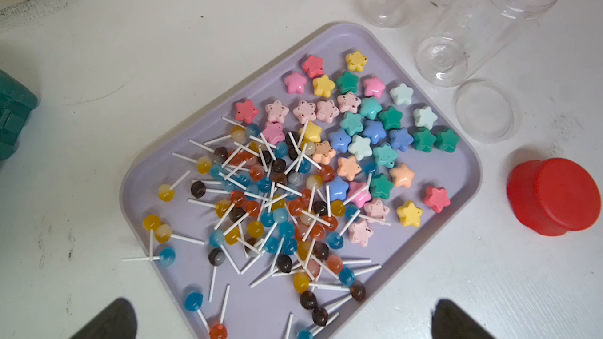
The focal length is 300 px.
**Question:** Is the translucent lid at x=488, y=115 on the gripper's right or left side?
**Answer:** right

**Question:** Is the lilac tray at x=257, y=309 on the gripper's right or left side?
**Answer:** left

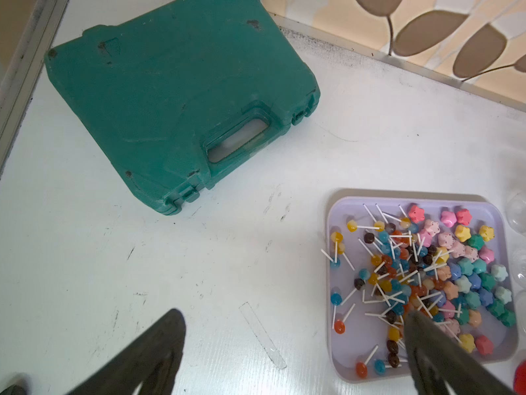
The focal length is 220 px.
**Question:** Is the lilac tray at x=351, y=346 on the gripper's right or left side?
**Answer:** right

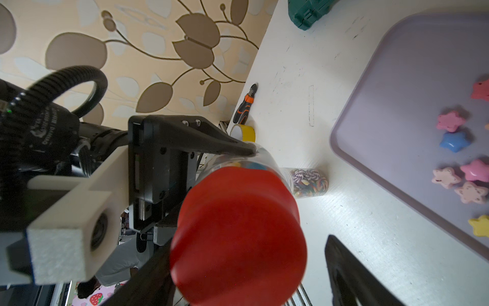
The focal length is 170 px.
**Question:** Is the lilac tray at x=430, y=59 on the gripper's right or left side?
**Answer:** right

